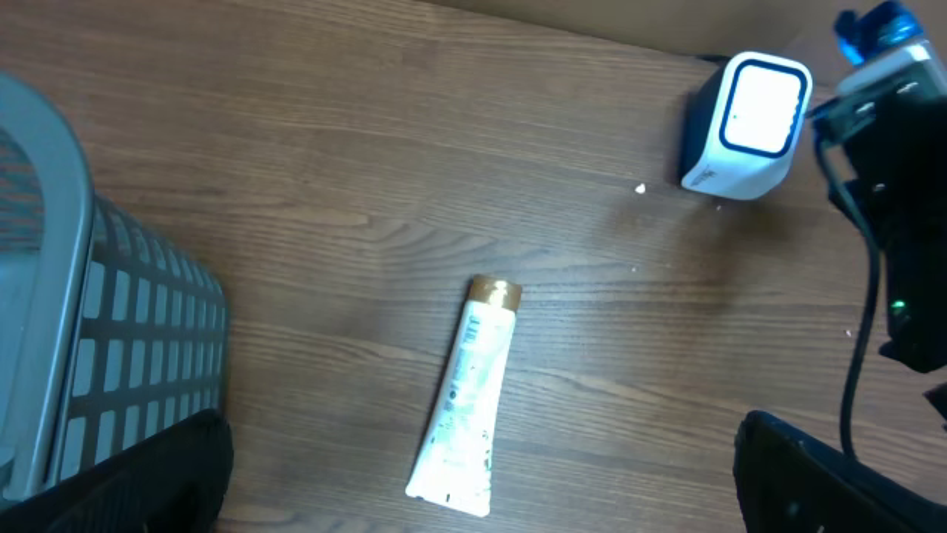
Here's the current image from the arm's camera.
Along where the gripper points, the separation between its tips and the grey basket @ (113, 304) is 137 mm.
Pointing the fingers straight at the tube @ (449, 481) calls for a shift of 24 mm left and 291 mm down.
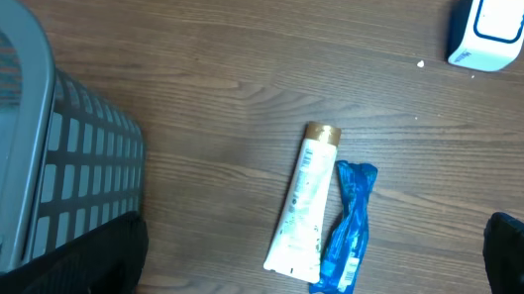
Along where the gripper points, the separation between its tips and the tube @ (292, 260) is 233 mm.
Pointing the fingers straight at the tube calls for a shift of 24 mm left and 293 mm down.
